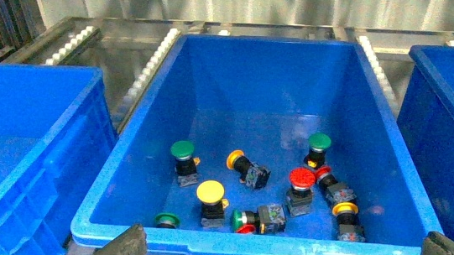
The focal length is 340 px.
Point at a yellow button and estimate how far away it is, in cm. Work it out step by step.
Location: (210, 193)
Edges: (196, 190), (223, 194)
Apparent size = √((223 − 196)² + (194 − 190)²) = 27 px
Real size ≈ 3.9 cm
Distance = focal length × real size ÷ apparent size = 340 × 3.9 ÷ 27 = 49.1 cm
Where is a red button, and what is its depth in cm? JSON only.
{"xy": [301, 179], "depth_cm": 50.5}
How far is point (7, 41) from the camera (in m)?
0.97
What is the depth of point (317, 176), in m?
0.58
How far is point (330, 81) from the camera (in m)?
0.69
